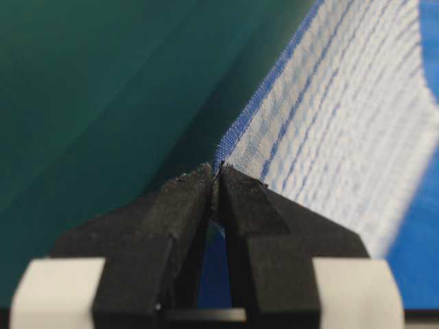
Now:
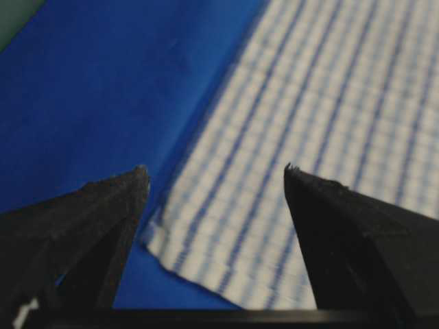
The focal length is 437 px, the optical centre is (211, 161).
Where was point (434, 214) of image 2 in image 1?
out of view
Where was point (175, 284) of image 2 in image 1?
out of view
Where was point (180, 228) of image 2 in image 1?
out of view
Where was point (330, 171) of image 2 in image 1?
out of view
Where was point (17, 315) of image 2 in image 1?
on the gripper
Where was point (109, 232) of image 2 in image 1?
on the gripper
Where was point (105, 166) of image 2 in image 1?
out of view
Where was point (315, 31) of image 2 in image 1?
out of view
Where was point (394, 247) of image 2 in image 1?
on the gripper
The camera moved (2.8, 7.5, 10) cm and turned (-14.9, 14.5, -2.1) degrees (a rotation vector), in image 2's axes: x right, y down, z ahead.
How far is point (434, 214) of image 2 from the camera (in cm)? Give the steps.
Match in image 1: out of view, so can't triangulate
Depth: about 26.7 cm
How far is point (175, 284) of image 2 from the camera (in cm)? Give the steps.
Match in image 1: out of view, so can't triangulate
Depth: about 24.9 cm
